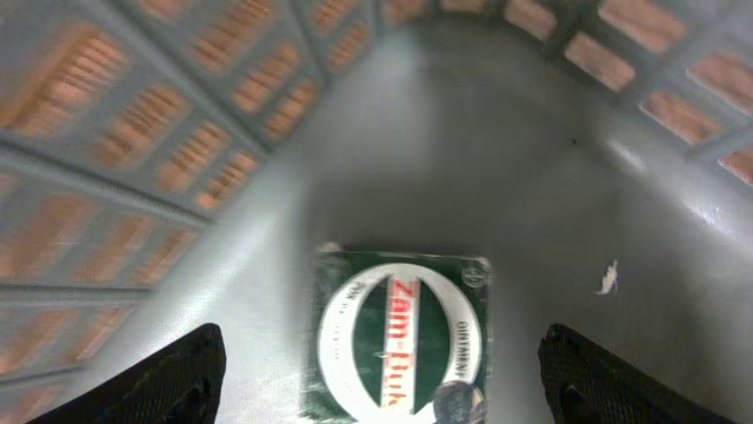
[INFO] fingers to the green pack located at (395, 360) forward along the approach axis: 0.019 meters
